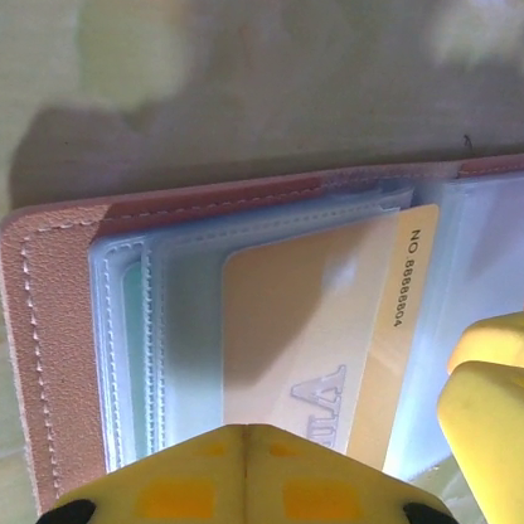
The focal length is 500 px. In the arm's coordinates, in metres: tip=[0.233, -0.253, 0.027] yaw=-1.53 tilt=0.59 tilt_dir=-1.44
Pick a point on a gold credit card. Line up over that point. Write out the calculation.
Gold credit card: at (323, 329)
Going straight down, the gripper lands at: (232, 405)
Error right in the picture ~ 0.022 m
Error up in the picture ~ 0.010 m
Picture right, in the arm's axes = (cos(yaw), sin(yaw)) = (cos(-1.53), sin(-1.53)) = (0.041, -0.999)
Picture up, in the arm's axes = (-sin(yaw), cos(yaw)) = (0.999, 0.041)
Move = error right * picture right + error up * picture up = 0.022 * (0.041, -0.999) + 0.010 * (0.999, 0.041) = (0.011, -0.022) m
Goal = tip + move = (0.233, -0.253) + (0.011, -0.022) = (0.244, -0.275) m
Length of the move = sqrt(0.011**2 + (-0.022)**2) = 0.025 m
Lined up before the move (within 0.02 m)? 0.025 >= 0.02, so no
